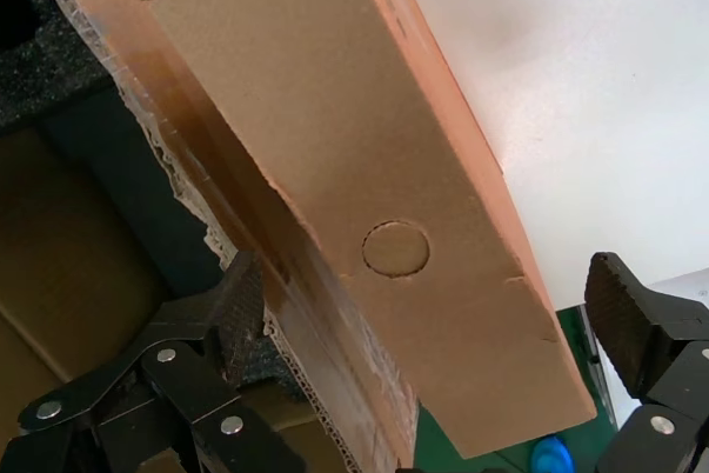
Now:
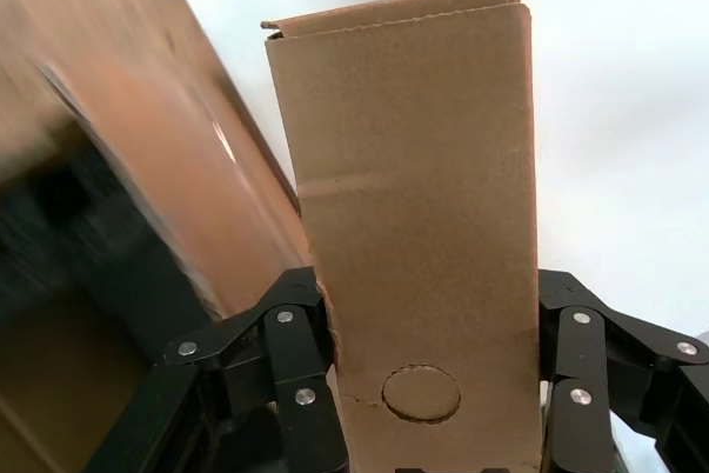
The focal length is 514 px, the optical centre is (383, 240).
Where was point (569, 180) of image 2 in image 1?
[628, 61]
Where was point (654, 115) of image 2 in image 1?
out of view
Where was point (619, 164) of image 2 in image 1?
[693, 47]
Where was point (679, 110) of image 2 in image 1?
out of view
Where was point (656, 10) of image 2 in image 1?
out of view
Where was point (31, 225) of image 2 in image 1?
out of view
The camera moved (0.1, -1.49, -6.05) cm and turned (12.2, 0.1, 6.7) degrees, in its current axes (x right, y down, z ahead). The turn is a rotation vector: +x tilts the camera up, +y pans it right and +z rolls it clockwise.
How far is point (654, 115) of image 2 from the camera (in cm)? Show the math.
In image 1: out of view, so can't triangulate
Depth by eye ~ 42.3 cm
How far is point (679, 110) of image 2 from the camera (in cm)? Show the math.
In image 1: out of view, so can't triangulate
Depth by eye ~ 42.1 cm
